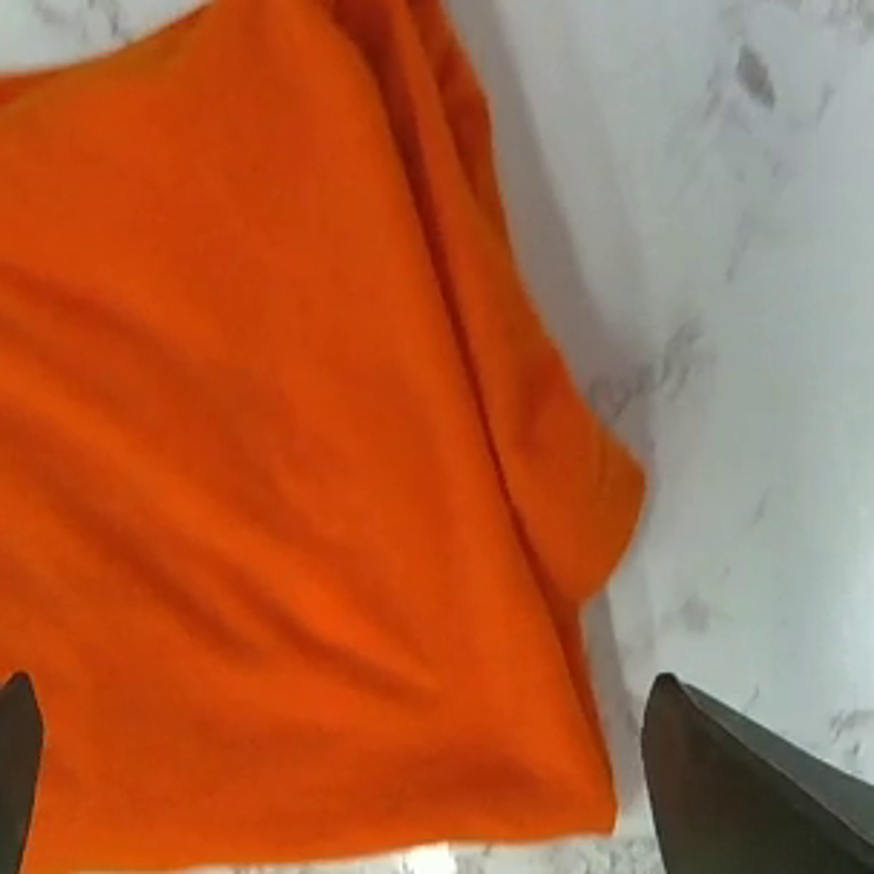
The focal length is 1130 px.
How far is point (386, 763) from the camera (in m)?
0.277
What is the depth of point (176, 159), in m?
0.256
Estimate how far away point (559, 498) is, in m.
0.247
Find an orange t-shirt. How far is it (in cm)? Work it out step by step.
Location: (173, 392)
Endpoints: (35, 73), (350, 854)
Size in pixels = sqrt((350 - 35)**2 + (854 - 73)**2) = 842 px
Actual size ~ 20.5 cm
Depth = focal length * actual size / size in pixels = 1130 * 20.5 / 842 = 27.5 cm
